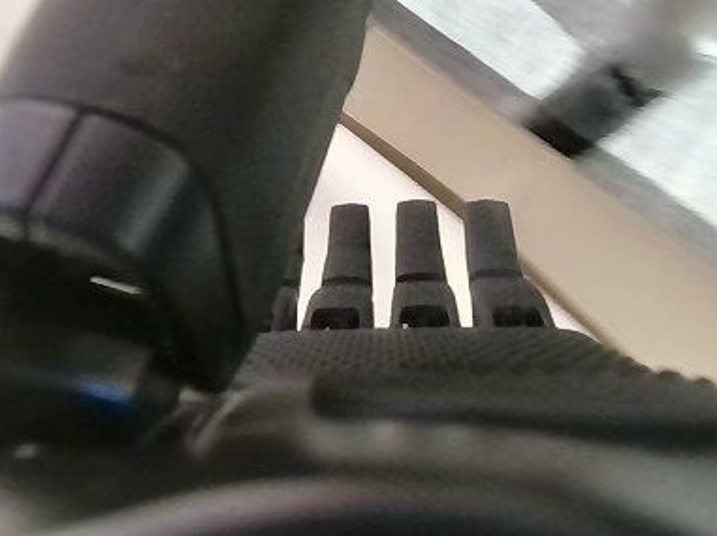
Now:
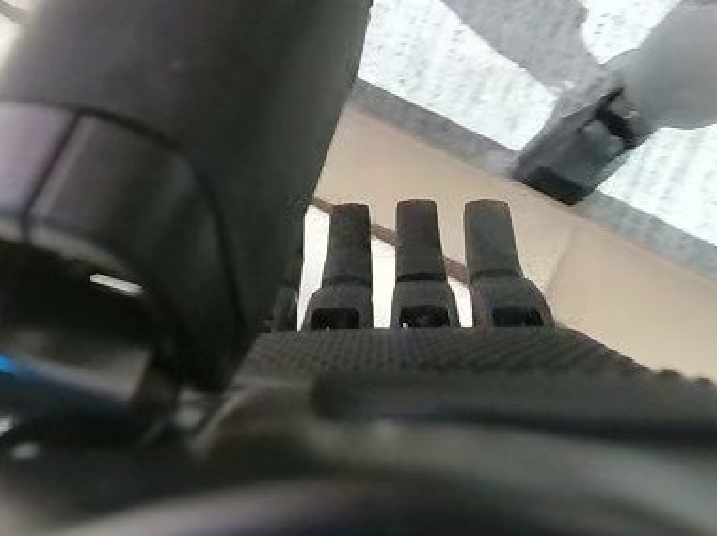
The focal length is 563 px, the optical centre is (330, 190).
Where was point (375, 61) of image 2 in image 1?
out of view
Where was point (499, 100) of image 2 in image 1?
[525, 43]
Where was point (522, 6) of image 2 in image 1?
out of view
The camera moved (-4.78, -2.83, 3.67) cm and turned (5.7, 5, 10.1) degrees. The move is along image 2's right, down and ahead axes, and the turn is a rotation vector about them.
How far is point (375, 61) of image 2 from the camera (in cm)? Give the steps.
In image 1: out of view, so can't triangulate
Estimated depth ≈ 60.9 cm
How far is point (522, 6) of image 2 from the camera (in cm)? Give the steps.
In image 1: out of view, so can't triangulate
Estimated depth ≈ 57.0 cm
